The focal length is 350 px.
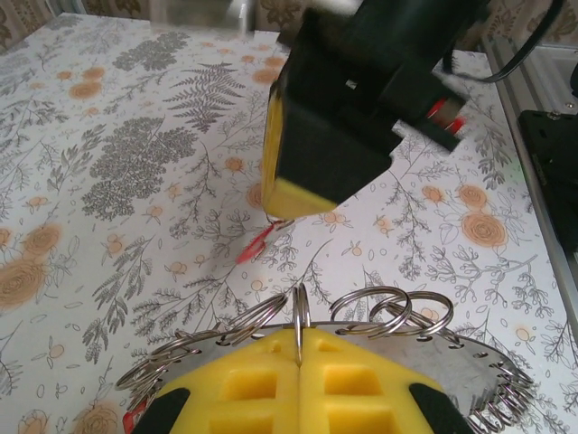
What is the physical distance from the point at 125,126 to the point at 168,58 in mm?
161

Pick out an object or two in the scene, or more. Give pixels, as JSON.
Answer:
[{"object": "keyring", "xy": [441, 297]}]

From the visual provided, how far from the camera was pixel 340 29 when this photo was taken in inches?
5.03

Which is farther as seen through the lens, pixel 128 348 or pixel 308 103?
pixel 128 348

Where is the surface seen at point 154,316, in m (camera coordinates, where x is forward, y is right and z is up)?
(0.265, -0.104, -0.074)

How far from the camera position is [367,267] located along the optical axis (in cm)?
29.3

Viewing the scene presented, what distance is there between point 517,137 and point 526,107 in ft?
0.233

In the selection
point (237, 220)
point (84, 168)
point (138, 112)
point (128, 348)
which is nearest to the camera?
point (128, 348)

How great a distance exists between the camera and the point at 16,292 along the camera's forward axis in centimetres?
27.5

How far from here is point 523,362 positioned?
9.64 inches

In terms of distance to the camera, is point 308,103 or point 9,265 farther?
point 9,265

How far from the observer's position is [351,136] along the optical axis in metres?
0.157

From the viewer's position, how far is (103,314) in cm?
26.5

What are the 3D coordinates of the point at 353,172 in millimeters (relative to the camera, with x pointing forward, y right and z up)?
(166, 29, 21)

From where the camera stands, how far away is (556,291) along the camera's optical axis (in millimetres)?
280

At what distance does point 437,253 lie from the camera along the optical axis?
0.301m

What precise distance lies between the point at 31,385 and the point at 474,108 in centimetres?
51.3

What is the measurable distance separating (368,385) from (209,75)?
48.5cm
